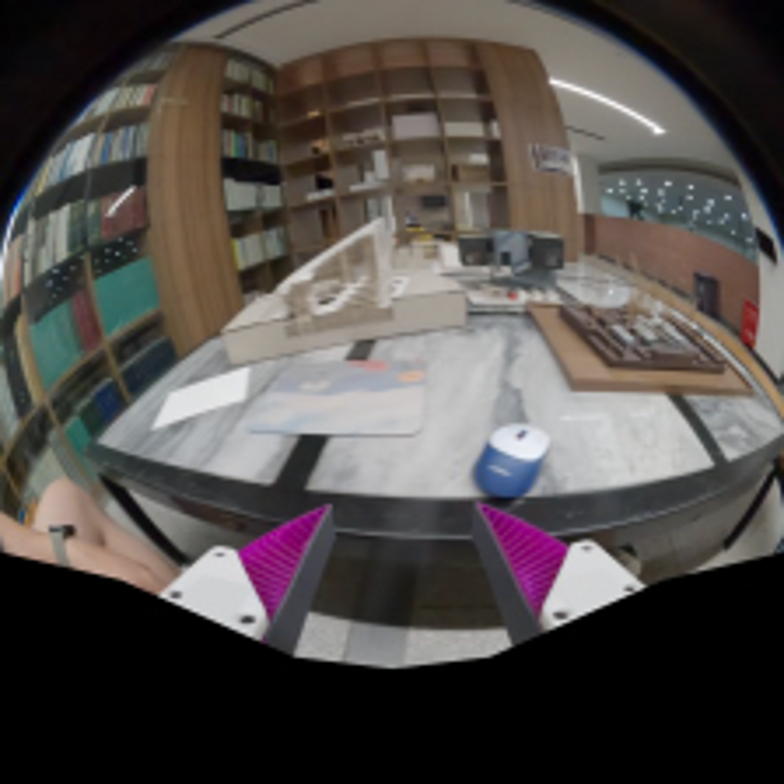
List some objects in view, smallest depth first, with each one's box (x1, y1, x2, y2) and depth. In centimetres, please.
blue and white mouse: [476, 424, 550, 497], 26.4 cm
brown wooden board: [525, 304, 752, 396], 42.7 cm
pastel mouse pad: [248, 360, 427, 438], 45.1 cm
white paper sheet: [150, 368, 248, 430], 52.4 cm
white architectural model: [220, 217, 466, 364], 63.9 cm
wooden bookshelf: [220, 52, 312, 294], 235.7 cm

